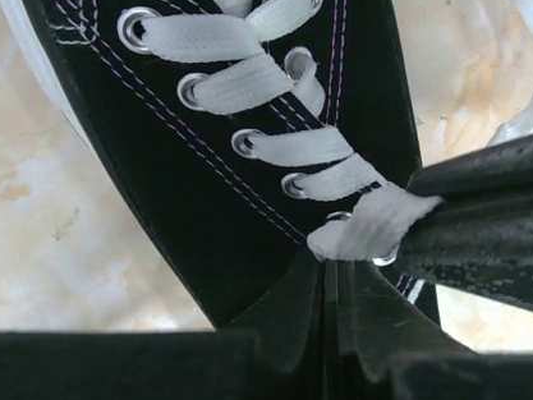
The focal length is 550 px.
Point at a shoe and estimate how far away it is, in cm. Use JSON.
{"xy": [203, 24], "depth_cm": 10.8}
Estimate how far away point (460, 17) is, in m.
0.19
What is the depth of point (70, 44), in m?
0.11
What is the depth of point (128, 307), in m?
0.17
